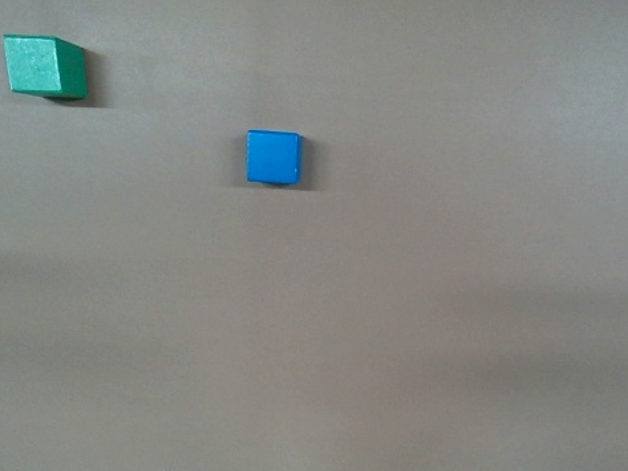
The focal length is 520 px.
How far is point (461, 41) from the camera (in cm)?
52.9
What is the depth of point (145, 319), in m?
0.603
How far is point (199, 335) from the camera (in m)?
0.610
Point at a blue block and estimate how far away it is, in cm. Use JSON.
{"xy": [272, 150], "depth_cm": 50.0}
